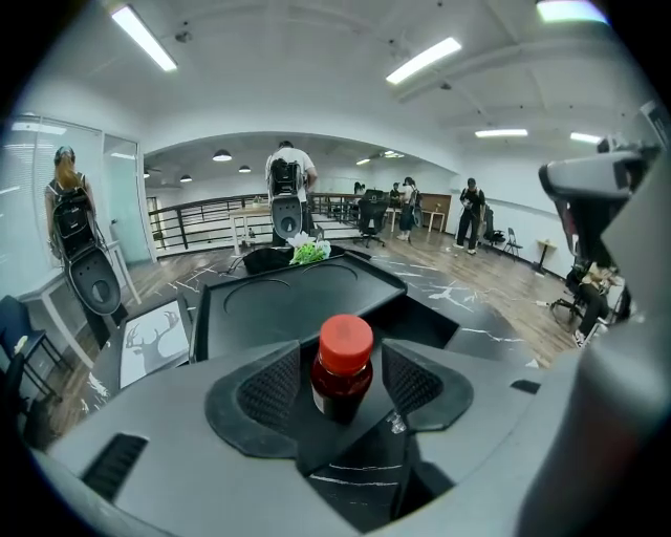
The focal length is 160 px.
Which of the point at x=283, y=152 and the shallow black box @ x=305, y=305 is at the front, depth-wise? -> the shallow black box @ x=305, y=305
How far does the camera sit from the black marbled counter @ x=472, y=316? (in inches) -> about 9.7in
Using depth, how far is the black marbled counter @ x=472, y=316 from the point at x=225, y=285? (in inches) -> about 16.5in
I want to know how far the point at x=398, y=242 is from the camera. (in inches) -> about 141.4in
